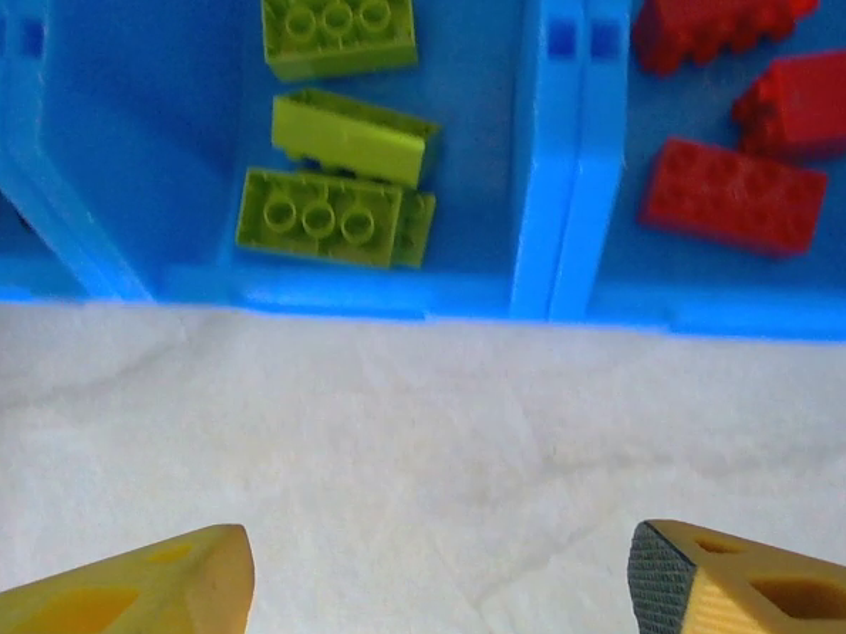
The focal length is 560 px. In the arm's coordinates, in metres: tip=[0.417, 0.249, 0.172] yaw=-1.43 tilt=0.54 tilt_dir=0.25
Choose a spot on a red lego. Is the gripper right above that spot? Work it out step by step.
Red lego: pixel (713, 192)
Where the gripper would land: (464, 451)
Offset right in the picture ≈ 0.102 m
Offset up in the picture ≈ 0.104 m
Picture right, in the arm's axes = (cos(yaw), sin(yaw)) = (cos(-1.43), sin(-1.43)) = (0.140, -0.990)
Picture up, in the arm's axes = (-sin(yaw), cos(yaw)) = (0.990, 0.140)
Move = offset right · picture right + offset up · picture up = 0.102 · (0.140, -0.990) + 0.104 · (0.990, 0.140) = (0.117, -0.086) m
Target = tip + move = (0.417, 0.249) + (0.117, -0.086) = (0.534, 0.163) m
Distance to move = √(0.117² + (-0.086)²) = 0.145 m
Lined up (within 0.02 m)? 0.145 ≥ 0.02, so no
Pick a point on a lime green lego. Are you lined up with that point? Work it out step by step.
Lime green lego: pixel (314, 39)
Where the gripper would land: (464, 451)
Offset right in the picture ≈ -0.059 m
Offset up in the picture ≈ 0.177 m
Picture right, in the arm's axes = (cos(yaw), sin(yaw)) = (cos(-1.43), sin(-1.43)) = (0.140, -0.990)
Picture up, in the arm's axes = (-sin(yaw), cos(yaw)) = (0.990, 0.140)
Move = offset right · picture right + offset up · picture up = -0.059 · (0.140, -0.990) + 0.177 · (0.990, 0.140) = (0.167, 0.083) m
Target = tip + move = (0.417, 0.249) + (0.167, 0.083) = (0.584, 0.332) m
Distance to move = √(0.167² + 0.083²) = 0.186 m
Lined up (within 0.02 m)? 0.186 ≥ 0.02, so no
